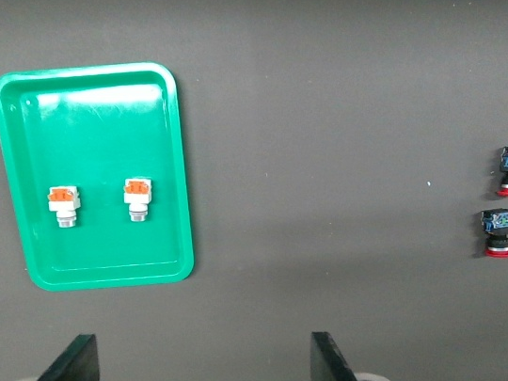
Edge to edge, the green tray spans 26 centimeters.
